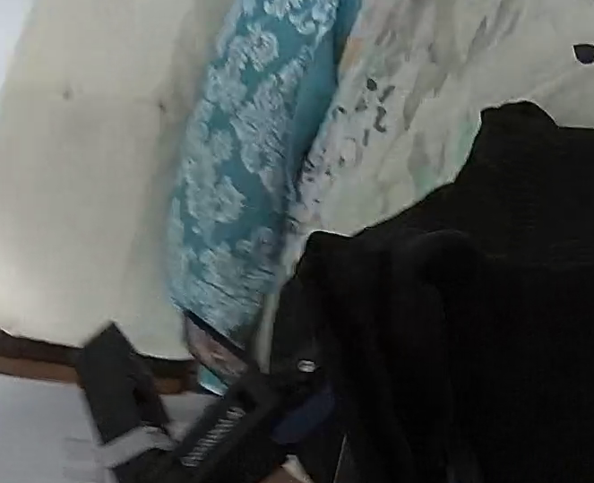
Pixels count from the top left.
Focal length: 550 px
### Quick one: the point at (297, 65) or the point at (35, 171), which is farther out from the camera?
The point at (35, 171) is further.

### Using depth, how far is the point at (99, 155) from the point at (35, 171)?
Around 127 mm.

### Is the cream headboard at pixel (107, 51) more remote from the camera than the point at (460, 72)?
yes

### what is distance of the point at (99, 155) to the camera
Approximately 929 mm.

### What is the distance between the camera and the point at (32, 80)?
Roughly 927 mm from the viewpoint.

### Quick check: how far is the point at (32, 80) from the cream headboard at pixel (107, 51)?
I'd say 152 mm.

